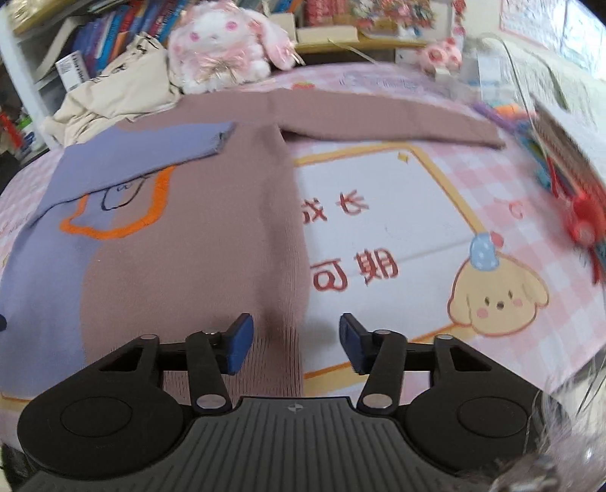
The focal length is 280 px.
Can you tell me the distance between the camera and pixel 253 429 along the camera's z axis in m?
0.048

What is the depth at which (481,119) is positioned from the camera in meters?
0.320

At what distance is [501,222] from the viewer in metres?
0.208

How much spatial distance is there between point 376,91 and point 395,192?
240 mm

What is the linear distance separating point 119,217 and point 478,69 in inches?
20.94

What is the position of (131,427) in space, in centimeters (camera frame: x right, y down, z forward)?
(-3.3, 3.6, 4.3)

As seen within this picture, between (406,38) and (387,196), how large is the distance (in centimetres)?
51.7

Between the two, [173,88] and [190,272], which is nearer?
[190,272]

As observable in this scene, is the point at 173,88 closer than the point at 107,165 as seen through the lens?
No

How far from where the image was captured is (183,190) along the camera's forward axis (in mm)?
258

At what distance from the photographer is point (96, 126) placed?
408mm

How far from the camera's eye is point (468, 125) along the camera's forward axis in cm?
29.4

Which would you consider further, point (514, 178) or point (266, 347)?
point (514, 178)

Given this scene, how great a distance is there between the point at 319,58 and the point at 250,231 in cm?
47.3

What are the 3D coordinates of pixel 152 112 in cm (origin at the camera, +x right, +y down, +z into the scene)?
(-25.6, -25.4, 42.3)

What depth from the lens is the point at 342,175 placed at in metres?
0.258

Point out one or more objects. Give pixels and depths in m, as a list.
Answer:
- lilac sleeve (151,151): 0.309 m
- orange-outlined star (113,211): 0.256 m
- mauve sleeve (378,121): 0.308 m

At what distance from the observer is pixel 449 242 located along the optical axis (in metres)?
0.202
